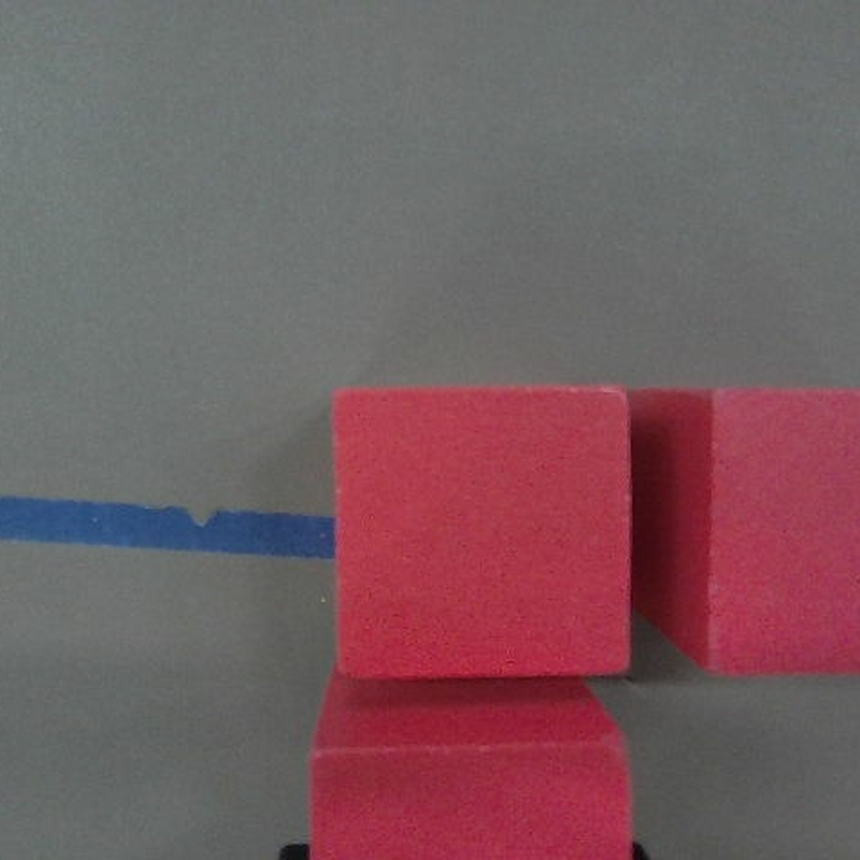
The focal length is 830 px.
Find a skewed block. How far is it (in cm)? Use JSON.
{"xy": [429, 769], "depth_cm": 12.8}
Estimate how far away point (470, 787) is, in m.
0.128
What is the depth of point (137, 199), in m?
0.185
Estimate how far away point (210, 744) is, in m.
0.194
